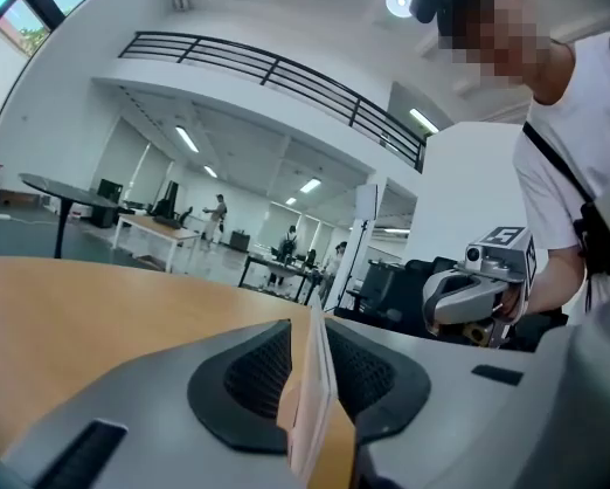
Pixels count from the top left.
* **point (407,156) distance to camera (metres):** 2.53
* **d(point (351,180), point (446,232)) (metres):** 2.08
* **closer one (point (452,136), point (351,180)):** point (452,136)
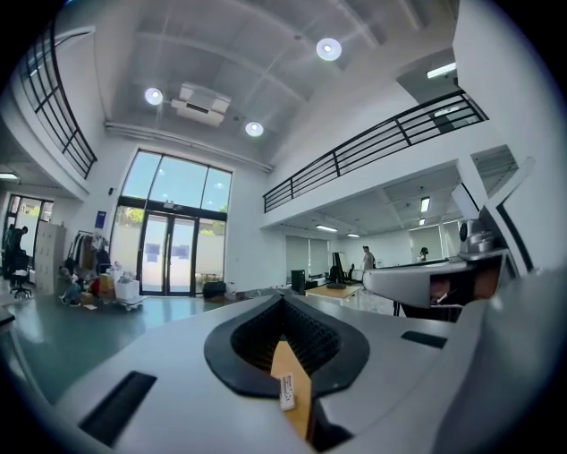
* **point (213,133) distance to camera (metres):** 3.64
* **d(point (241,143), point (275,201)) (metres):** 2.45
